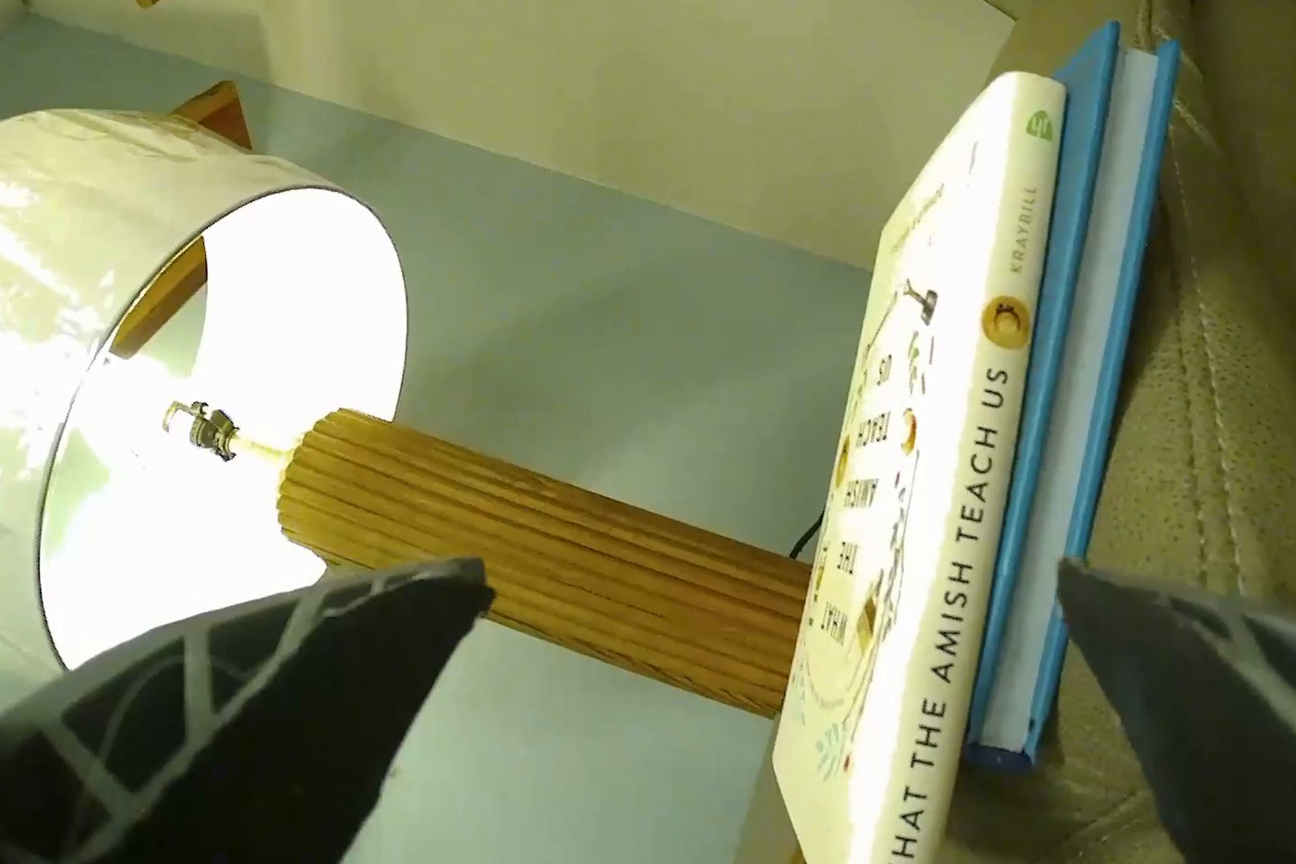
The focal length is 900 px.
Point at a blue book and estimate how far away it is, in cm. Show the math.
Location: (1090, 258)
Edges: (1017, 769), (1121, 44)
Apparent size = sqrt((1121 - 1017)**2 + (769 - 44)**2) = 732 px
Physical size ~ 15.6 cm
Distance = focal length * physical size / apparent size = 900 * 15.6 / 732 = 19.2 cm
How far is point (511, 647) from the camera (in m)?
0.998
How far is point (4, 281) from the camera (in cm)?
52.1
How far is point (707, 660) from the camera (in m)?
0.643
